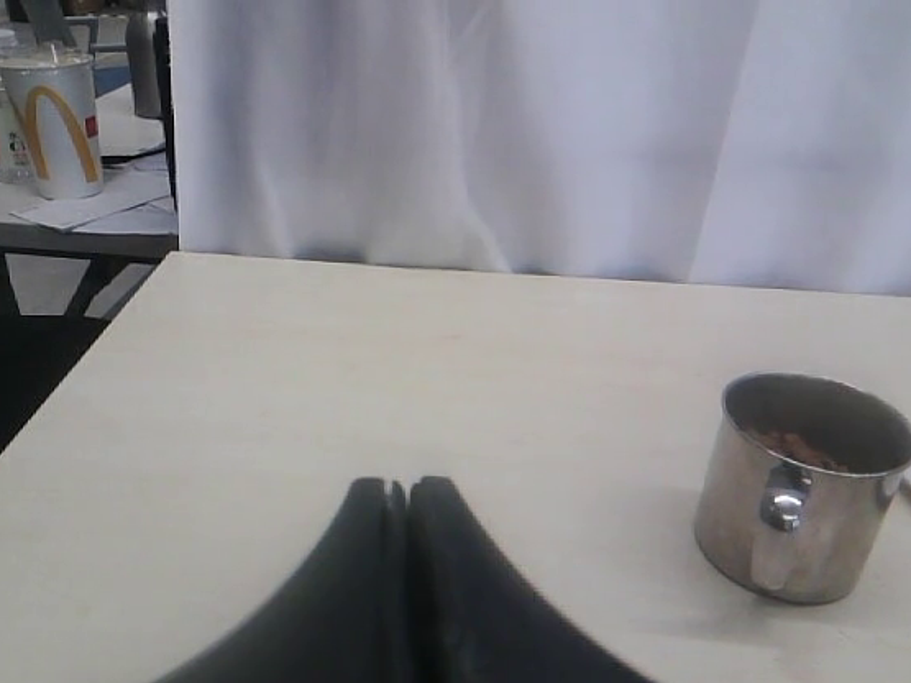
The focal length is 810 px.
Measured from the camera, is the paper cup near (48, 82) closer or farther than the mug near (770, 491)?
A) closer B) farther
B) farther
When the paper cup is moved to the mug, does it go right or left in the photo?
A) left B) right
B) right
To get to the mug, what vertical direction in the photo does the paper cup need to move in?
A) down B) up
A) down
